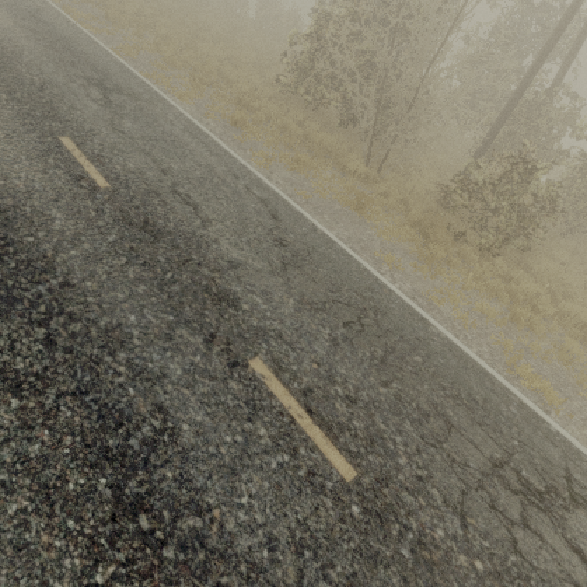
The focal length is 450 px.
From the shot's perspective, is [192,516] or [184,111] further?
[184,111]

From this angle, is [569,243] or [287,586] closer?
[287,586]

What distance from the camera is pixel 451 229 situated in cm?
1084

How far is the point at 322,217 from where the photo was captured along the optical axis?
9.78 meters

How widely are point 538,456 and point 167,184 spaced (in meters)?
7.28

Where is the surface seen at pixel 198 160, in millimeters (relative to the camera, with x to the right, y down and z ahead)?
(-2045, -2896, 9377)

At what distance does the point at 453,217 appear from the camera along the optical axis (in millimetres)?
11682

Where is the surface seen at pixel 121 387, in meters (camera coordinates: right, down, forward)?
(-1.82, 0.96, 4.91)

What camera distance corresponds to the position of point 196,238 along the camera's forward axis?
7228mm

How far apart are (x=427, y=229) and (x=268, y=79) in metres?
9.11

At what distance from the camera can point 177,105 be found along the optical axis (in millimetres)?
11450

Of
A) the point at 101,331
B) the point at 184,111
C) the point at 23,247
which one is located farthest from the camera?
the point at 184,111

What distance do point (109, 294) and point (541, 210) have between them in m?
9.78

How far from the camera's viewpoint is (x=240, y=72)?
15151mm

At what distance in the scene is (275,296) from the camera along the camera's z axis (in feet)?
22.4

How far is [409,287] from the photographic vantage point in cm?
883

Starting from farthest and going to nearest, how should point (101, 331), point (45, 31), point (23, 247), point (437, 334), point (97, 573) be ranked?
point (45, 31) → point (437, 334) → point (23, 247) → point (101, 331) → point (97, 573)

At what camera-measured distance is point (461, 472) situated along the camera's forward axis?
5617 mm

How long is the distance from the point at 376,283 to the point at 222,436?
437 cm

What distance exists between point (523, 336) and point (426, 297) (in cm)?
207

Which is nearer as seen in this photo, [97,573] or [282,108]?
[97,573]

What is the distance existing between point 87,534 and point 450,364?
532 cm

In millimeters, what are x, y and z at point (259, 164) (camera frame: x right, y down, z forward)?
(-807, -3156, 10550)
